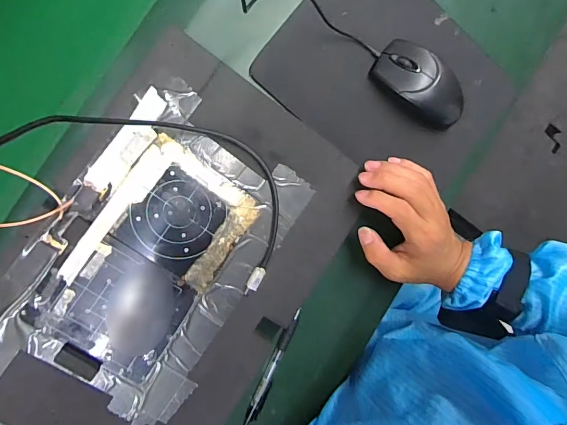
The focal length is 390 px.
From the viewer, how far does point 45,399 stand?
0.348 meters

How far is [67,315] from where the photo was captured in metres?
0.351

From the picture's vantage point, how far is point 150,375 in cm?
37.0

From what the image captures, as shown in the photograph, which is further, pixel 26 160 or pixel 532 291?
pixel 532 291

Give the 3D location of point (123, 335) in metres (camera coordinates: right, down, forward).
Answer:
(-0.151, 0.116, 0.365)

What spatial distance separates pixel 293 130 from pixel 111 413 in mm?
322

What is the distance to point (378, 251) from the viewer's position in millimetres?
391

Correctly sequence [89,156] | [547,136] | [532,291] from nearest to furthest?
[89,156], [532,291], [547,136]

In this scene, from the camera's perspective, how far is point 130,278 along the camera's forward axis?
1.202 feet

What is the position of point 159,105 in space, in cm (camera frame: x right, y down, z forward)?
(-11.6, -9.9, 36.0)

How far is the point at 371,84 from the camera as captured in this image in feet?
1.423

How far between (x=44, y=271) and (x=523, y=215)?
65.3 cm

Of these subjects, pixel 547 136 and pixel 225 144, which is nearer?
pixel 225 144

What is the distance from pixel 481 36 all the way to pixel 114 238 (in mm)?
459

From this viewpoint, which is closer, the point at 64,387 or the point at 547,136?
the point at 64,387

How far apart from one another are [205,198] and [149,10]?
196mm

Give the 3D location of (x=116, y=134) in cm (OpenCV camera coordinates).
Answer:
(-15.2, -7.1, 35.4)

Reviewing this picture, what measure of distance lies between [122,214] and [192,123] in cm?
10.8

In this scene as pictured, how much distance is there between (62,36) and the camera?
0.365m

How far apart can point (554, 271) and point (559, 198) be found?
12.84 inches

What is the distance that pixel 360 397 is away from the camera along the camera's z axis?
1.226ft

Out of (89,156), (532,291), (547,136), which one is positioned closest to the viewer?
(89,156)

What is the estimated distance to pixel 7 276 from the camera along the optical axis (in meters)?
0.338
